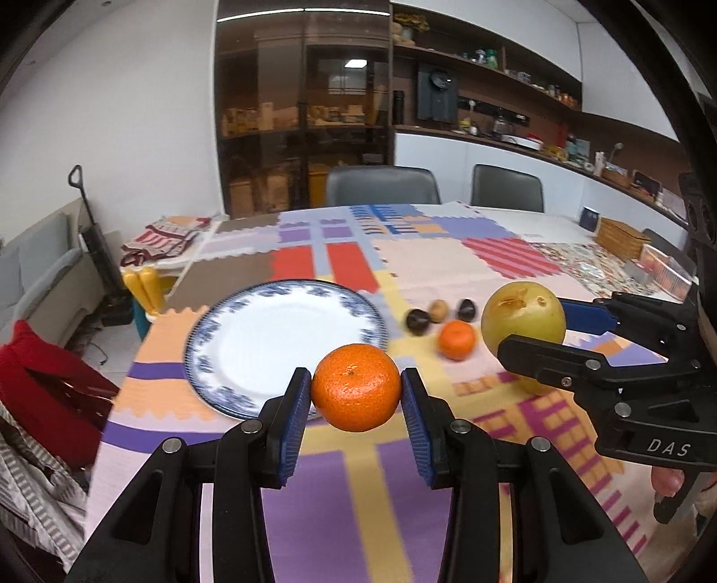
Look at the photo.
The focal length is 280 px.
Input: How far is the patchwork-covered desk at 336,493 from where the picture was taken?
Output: 163 millimeters
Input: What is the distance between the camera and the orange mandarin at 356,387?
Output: 107 millimeters
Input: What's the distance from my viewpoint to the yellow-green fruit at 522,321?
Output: 120 millimeters
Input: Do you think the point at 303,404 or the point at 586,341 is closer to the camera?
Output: the point at 303,404
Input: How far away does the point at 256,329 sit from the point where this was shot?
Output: 301 millimeters
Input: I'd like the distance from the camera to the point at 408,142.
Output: 1102 millimeters
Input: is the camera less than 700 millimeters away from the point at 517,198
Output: no
